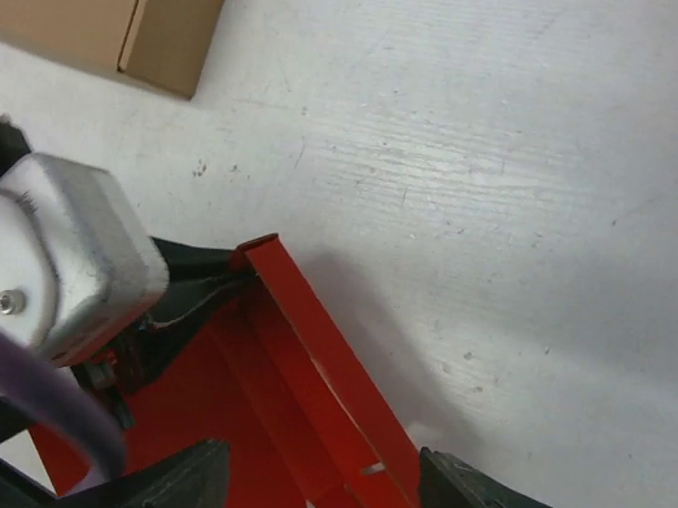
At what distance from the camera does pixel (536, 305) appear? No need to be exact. It's about 10 in away.
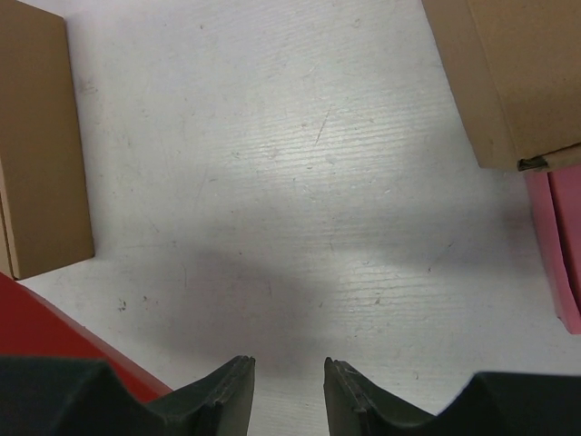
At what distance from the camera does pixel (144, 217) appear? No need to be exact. It's about 10 in away.
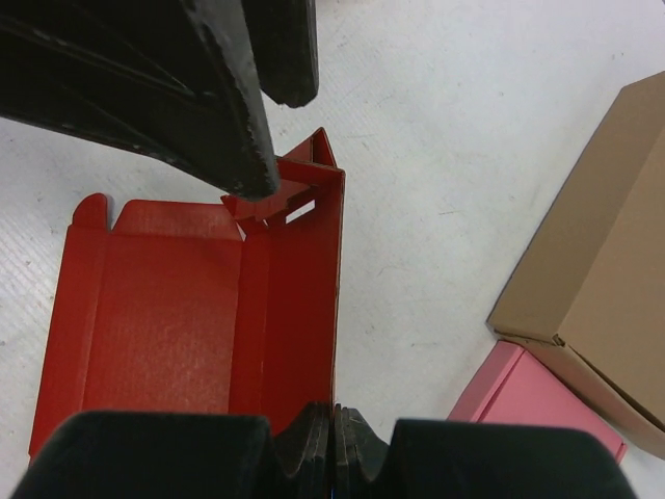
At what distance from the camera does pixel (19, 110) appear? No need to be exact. It's about 3 in away.
